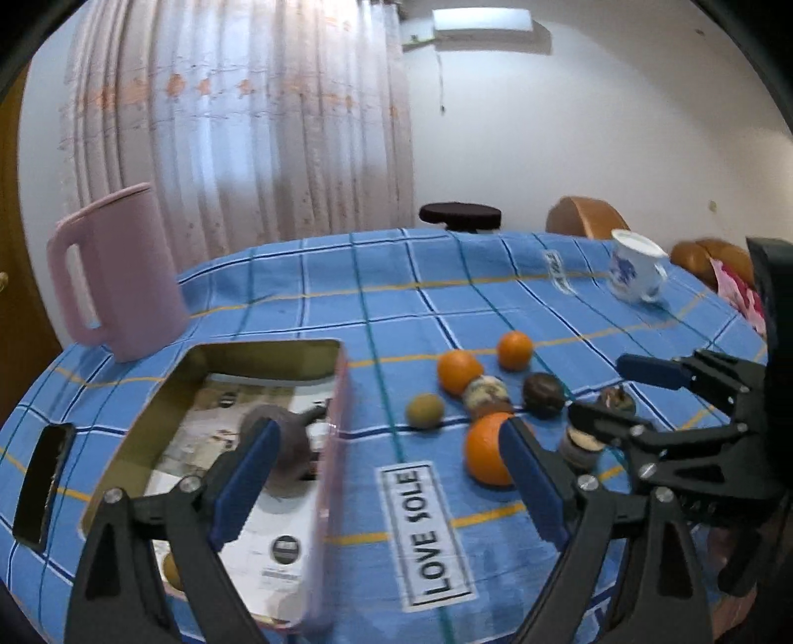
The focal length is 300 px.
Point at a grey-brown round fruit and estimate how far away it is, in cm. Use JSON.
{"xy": [293, 446], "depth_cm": 15.8}
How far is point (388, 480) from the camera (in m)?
0.17
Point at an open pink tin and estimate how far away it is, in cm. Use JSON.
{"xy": [327, 496], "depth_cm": 13.3}
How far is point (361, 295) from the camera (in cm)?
39.6
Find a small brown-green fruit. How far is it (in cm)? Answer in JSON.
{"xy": [425, 410], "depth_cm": 20.5}
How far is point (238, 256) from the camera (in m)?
0.42
